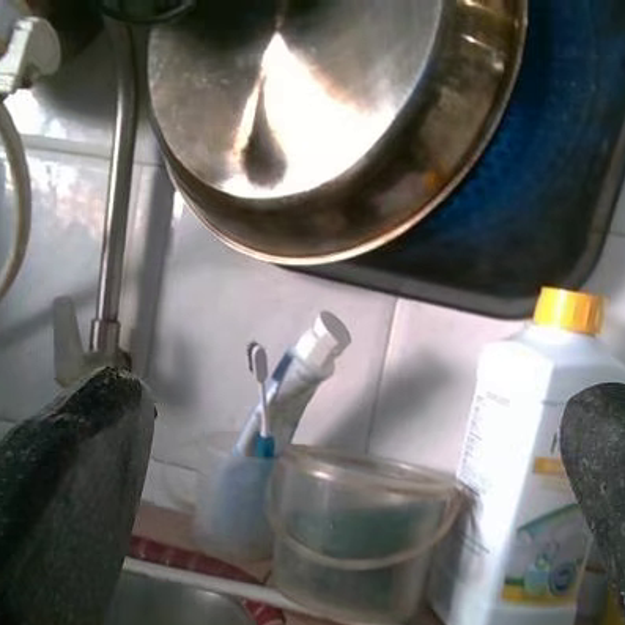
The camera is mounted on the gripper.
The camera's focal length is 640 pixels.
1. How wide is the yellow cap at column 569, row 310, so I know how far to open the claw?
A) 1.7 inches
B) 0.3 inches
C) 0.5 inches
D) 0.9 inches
D
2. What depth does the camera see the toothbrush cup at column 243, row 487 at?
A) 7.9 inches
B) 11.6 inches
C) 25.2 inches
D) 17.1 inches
D
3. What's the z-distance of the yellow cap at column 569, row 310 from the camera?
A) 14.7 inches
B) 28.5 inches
A
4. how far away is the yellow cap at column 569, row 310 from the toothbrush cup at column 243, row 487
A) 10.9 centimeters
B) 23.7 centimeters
B
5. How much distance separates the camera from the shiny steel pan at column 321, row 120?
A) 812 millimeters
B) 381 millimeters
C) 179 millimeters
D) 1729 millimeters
B
